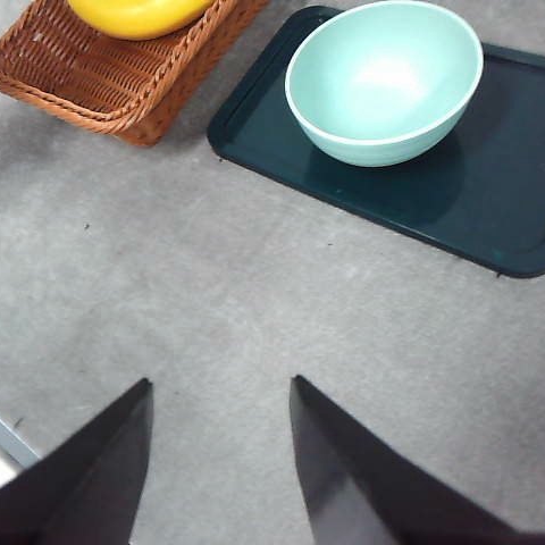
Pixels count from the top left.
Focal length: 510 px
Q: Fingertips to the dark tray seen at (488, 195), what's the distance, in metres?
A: 0.280 m
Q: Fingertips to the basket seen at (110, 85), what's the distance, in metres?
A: 0.415 m
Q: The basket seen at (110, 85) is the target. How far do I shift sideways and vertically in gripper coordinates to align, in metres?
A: 0.100 m to the left / 0.060 m up
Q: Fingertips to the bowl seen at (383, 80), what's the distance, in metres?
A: 0.330 m
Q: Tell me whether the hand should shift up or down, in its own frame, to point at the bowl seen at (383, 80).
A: up
